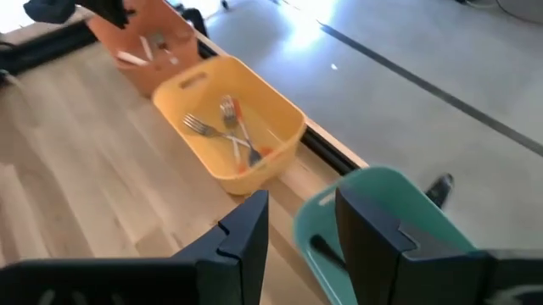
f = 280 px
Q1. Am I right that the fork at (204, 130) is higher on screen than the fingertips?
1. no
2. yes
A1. 2.

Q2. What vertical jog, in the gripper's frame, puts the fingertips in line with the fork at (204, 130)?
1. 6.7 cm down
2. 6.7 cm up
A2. 1.

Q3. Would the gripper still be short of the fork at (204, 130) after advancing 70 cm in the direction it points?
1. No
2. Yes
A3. 1.

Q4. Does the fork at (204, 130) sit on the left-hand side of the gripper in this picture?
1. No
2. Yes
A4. 2.

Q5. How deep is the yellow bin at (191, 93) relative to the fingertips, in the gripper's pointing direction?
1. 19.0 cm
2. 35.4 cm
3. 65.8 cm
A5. 2.

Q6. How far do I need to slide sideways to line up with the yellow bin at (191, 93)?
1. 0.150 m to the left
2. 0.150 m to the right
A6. 1.

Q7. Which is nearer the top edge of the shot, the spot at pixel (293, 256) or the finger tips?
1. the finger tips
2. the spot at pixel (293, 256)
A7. 1.

